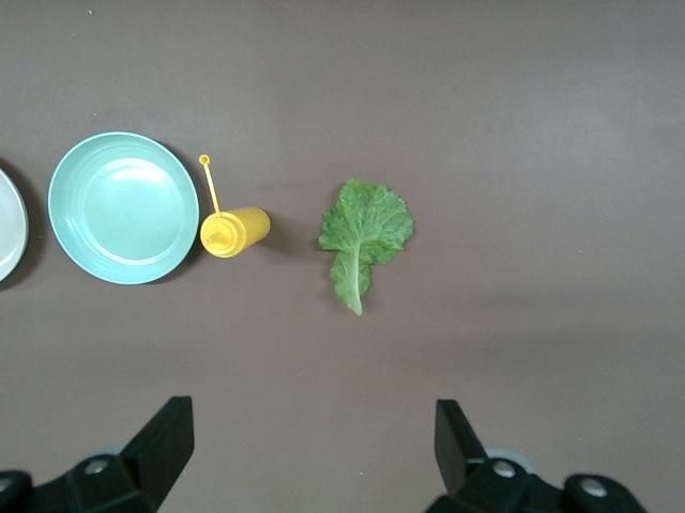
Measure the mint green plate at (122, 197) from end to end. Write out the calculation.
Actual size ≈ 19.8 cm
Edges: (123, 133), (123, 283)
Size in pixels = 283 − 133 = 150 px
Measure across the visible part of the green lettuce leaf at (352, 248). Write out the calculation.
Actual size ≈ 13.8 cm
Edges: (333, 279), (390, 191)
Size in pixels = √((390 − 333)² + (279 − 191)²) = 105 px
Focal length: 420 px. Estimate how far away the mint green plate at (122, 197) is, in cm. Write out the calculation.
Distance = focal length × actual size ÷ size in pixels = 420 × 19.8 ÷ 150 = 55.4 cm
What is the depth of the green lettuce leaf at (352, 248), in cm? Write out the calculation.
Distance = focal length × actual size ÷ size in pixels = 420 × 13.8 ÷ 105 = 55.2 cm
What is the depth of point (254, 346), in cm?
59.1
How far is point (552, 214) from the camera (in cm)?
55.5
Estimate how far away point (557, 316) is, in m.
0.577
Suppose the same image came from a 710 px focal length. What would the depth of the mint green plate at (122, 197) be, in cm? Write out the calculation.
Distance = focal length × actual size ÷ size in pixels = 710 × 19.8 ÷ 150 = 93.7 cm
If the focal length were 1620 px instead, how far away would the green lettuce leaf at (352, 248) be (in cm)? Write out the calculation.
Distance = focal length × actual size ÷ size in pixels = 1620 × 13.8 ÷ 105 = 212.9 cm
